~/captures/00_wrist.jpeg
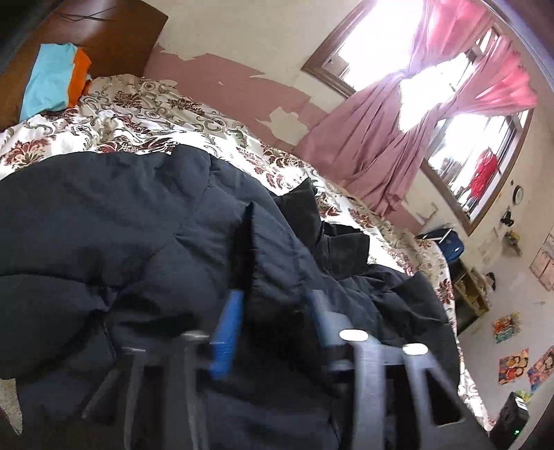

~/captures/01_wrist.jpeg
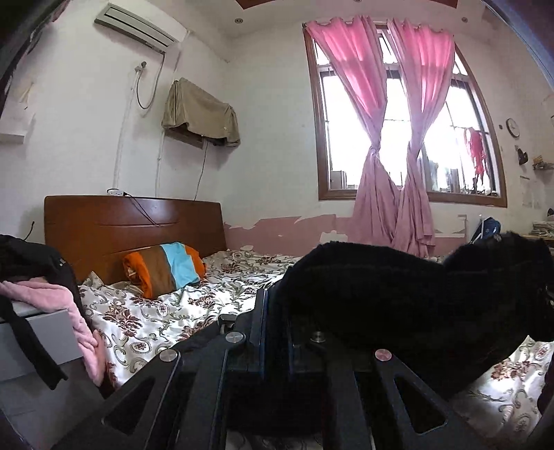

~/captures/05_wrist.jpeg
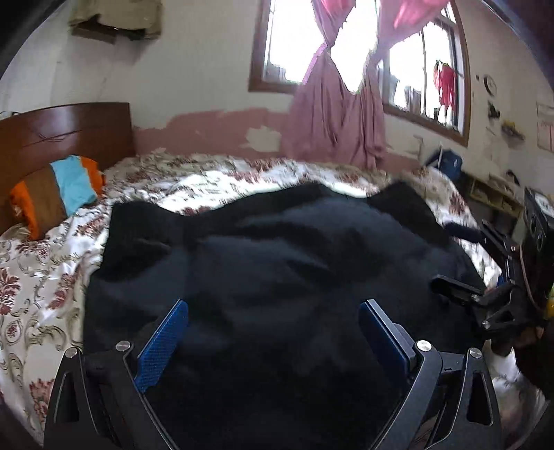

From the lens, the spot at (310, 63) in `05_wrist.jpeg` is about 995 millimetres away.
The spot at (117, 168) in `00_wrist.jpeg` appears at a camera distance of 127 millimetres.
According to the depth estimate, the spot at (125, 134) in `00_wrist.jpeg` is 349 millimetres from the camera.
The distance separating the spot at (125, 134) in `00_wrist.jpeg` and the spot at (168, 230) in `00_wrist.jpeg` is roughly 419 millimetres.
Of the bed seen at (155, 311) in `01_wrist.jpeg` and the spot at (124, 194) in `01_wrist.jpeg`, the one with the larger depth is the spot at (124, 194) in `01_wrist.jpeg`.
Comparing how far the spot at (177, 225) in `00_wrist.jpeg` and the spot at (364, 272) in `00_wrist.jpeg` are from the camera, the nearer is the spot at (177, 225) in `00_wrist.jpeg`.
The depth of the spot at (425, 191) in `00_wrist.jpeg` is 1133 millimetres.
